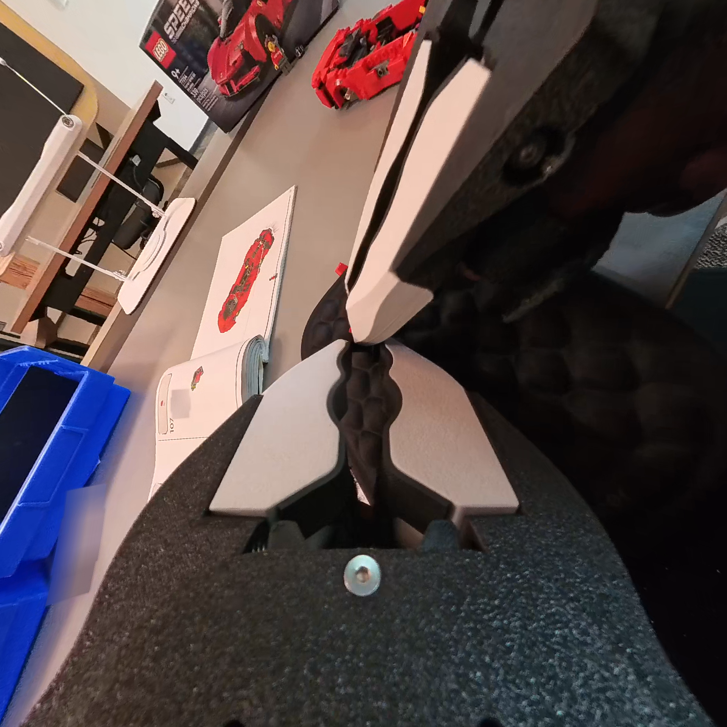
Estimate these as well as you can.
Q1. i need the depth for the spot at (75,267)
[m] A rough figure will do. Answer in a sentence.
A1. The distance from the camera to the spot at (75,267) is 1.5 m.

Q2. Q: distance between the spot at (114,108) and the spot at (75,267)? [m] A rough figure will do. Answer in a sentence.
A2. The distance from the spot at (114,108) to the spot at (75,267) is 3.4 m.

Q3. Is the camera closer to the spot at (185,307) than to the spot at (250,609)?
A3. nope

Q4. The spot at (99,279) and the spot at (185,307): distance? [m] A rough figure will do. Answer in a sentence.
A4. Measured in 3D, the distance from the spot at (99,279) to the spot at (185,307) is 3.8 m.

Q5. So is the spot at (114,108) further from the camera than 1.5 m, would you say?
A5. yep

